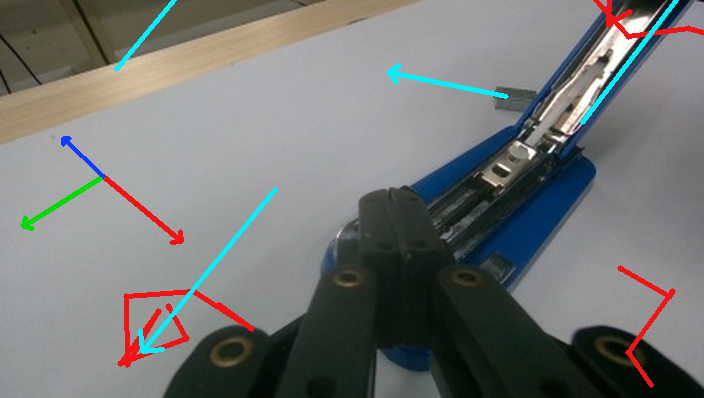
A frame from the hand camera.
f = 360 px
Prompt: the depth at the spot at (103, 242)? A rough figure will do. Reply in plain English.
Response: The camera sees the spot at (103, 242) at a depth of 15 centimetres.

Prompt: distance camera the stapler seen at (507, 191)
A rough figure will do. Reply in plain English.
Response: The camera sees the stapler seen at (507, 191) at a depth of 13 centimetres.

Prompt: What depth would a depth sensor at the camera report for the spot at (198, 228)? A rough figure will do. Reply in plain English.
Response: The spot at (198, 228) is at a depth of 15 centimetres.

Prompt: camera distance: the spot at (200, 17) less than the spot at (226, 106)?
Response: No.

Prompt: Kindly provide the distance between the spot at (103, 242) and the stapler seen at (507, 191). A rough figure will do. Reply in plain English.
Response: In the real scene, the spot at (103, 242) and the stapler seen at (507, 191) are separated by 16 centimetres, point to point.

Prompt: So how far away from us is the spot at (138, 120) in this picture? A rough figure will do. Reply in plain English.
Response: The z-distance from the camera to the spot at (138, 120) is 20 centimetres.

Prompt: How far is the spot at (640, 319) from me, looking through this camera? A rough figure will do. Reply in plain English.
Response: The distance between the camera and the spot at (640, 319) comes out to 13 centimetres.

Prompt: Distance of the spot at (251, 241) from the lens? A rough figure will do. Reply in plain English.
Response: The spot at (251, 241) is at a depth of 15 centimetres.

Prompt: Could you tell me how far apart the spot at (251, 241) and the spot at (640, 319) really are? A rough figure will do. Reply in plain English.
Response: The spot at (251, 241) and the spot at (640, 319) sit about 15 centimetres from each other.

